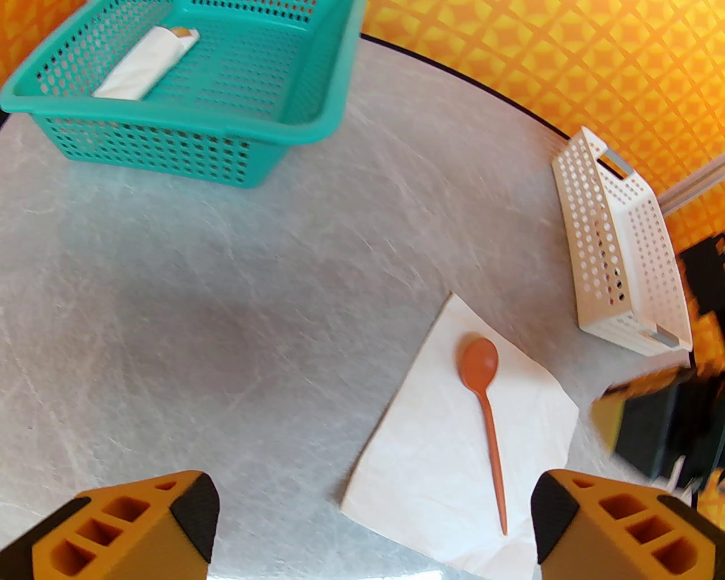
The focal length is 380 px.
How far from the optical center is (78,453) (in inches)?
6.82

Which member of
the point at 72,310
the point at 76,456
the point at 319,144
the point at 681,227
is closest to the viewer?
the point at 76,456

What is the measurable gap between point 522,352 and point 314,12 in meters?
0.467

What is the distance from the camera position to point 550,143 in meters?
0.514

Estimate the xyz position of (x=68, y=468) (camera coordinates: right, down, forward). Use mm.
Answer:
(-195, 108, 166)

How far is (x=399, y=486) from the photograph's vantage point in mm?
249

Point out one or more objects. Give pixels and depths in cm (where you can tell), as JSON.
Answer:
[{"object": "white basket", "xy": [622, 254]}, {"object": "napkin", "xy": [430, 452], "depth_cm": 26.7}]

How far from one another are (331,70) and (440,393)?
25.5cm

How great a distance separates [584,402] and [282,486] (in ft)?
1.046

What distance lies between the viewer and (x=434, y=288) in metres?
0.321

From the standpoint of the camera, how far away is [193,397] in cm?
22.0

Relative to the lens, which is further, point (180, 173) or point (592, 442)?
point (592, 442)

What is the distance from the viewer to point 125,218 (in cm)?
23.7

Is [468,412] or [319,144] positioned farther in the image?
[319,144]

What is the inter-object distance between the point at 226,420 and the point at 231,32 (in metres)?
0.428

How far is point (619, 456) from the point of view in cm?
16.7

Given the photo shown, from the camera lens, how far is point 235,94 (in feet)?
1.026

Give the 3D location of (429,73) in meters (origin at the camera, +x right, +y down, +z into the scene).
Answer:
(0.087, -0.316, 0.448)
